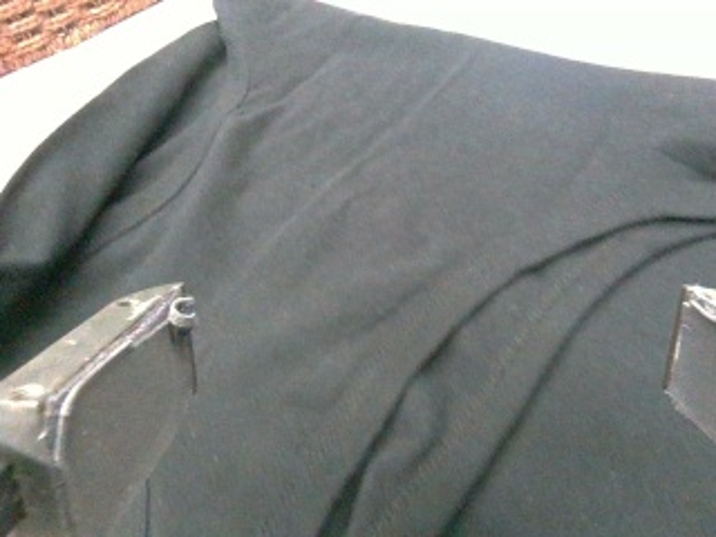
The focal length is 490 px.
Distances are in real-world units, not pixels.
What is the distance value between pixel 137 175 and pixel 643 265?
23.3cm

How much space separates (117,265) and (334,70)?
172 millimetres

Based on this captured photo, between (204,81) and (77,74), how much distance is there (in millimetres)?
102

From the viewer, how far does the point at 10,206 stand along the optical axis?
8.98 inches

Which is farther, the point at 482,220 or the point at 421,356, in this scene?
the point at 482,220

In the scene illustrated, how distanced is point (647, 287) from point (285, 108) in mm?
203

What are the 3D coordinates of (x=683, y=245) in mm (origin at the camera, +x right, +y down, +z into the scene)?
(127, -9, 182)

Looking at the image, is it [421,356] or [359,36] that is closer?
[421,356]

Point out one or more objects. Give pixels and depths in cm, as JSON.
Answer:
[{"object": "garment", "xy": [470, 168], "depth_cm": 22.7}]

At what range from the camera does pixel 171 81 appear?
11.31 inches

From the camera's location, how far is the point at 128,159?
0.252m

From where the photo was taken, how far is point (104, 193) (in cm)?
23.6

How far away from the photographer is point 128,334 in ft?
0.242

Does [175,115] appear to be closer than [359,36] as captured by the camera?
Yes

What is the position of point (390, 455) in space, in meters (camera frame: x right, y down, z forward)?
(0.010, 0.055, 0.144)

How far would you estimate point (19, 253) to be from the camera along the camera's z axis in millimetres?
210

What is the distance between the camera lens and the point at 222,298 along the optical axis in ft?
0.622

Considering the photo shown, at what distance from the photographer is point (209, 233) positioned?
209 mm
